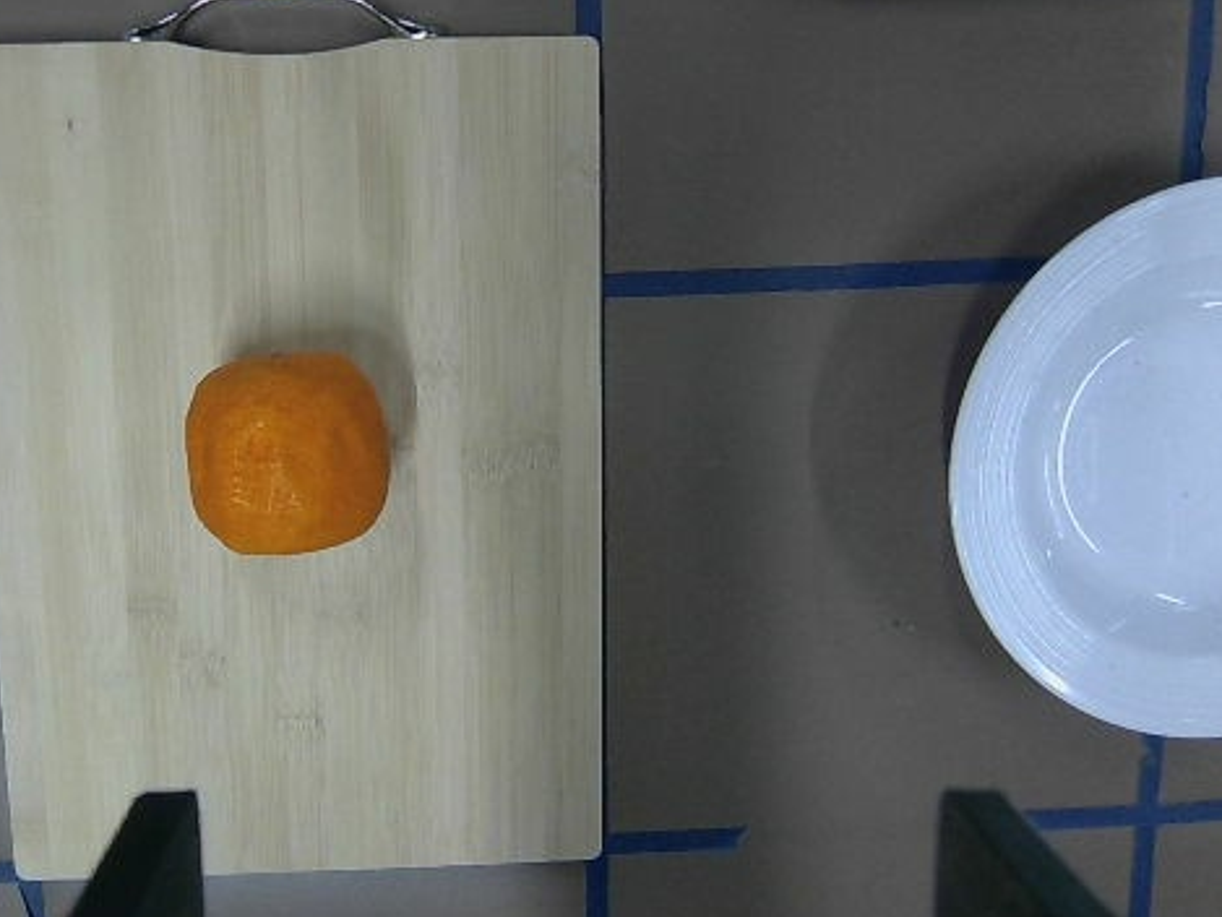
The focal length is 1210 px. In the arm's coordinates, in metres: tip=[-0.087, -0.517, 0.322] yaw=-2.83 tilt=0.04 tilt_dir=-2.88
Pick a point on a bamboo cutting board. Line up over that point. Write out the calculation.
Bamboo cutting board: pixel (381, 699)
Spot straight below the gripper: (470, 446)
Error right in the image ~ -0.037 m
Error up in the image ~ -0.103 m
Image right, in the arm's axes = (cos(yaw), sin(yaw)) = (cos(-2.83), sin(-2.83)) = (-0.952, -0.307)
Image up, in the arm's axes = (-sin(yaw), cos(yaw)) = (0.307, -0.952)
Move = error right * image right + error up * image up = -0.037 * (-0.952, -0.307) + (-0.103) * (0.307, -0.952) = (0.004, 0.109) m
New position = tip + move = (-0.087, -0.517) + (0.004, 0.109) = (-0.083, -0.408) m
Distance to move = sqrt(0.004**2 + 0.109**2) = 0.109 m
Lined up before the move (within 0.02 m)? 0.109 >= 0.02, so no
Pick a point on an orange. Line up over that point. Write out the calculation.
Orange: pixel (287, 436)
Spot straight below the gripper: (470, 446)
Error right in the image ~ -0.062 m
Error up in the image ~ 0.016 m
Image right, in the arm's axes = (cos(yaw), sin(yaw)) = (cos(-2.83), sin(-2.83)) = (-0.952, -0.307)
Image up, in the arm's axes = (-sin(yaw), cos(yaw)) = (0.307, -0.952)
Move = error right * image right + error up * image up = -0.062 * (-0.952, -0.307) + 0.016 * (0.307, -0.952) = (0.064, 0.004) m
New position = tip + move = (-0.087, -0.517) + (0.064, 0.004) = (-0.023, -0.513) m
Distance to move = sqrt(0.064**2 + 0.004**2) = 0.064 m
Lined up before the move (within 0.02 m)? 0.064 >= 0.02, so no
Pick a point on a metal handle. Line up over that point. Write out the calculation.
Metal handle: pixel (165, 32)
Spot straight below the gripper: (470, 446)
Error right in the image ~ -0.111 m
Error up in the image ~ 0.160 m
Image right, in the arm's axes = (cos(yaw), sin(yaw)) = (cos(-2.83), sin(-2.83)) = (-0.952, -0.307)
Image up, in the arm's axes = (-sin(yaw), cos(yaw)) = (0.307, -0.952)
Move = error right * image right + error up * image up = -0.111 * (-0.952, -0.307) + 0.160 * (0.307, -0.952) = (0.155, -0.118) m
New position = tip + move = (-0.087, -0.517) + (0.155, -0.118) = (0.068, -0.635) m
Distance to move = sqrt(0.155**2 + (-0.118)**2) = 0.195 m
Lined up before the move (within 0.02 m)? 0.195 >= 0.02, so no
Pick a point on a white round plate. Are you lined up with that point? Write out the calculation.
White round plate: pixel (1121, 449)
Spot straight below the gripper: (470, 446)
Error right in the image ~ 0.265 m
Error up in the image ~ -0.009 m
Image right, in the arm's axes = (cos(yaw), sin(yaw)) = (cos(-2.83), sin(-2.83)) = (-0.952, -0.307)
Image up, in the arm's axes = (-sin(yaw), cos(yaw)) = (0.307, -0.952)
Move = error right * image right + error up * image up = 0.265 * (-0.952, -0.307) + (-0.009) * (0.307, -0.952) = (-0.255, -0.073) m
New position = tip + move = (-0.087, -0.517) + (-0.255, -0.073) = (-0.342, -0.590) m
Distance to move = sqrt((-0.255)**2 + (-0.073)**2) = 0.265 m
Lined up (within 0.02 m)? 0.265 >= 0.02, so no
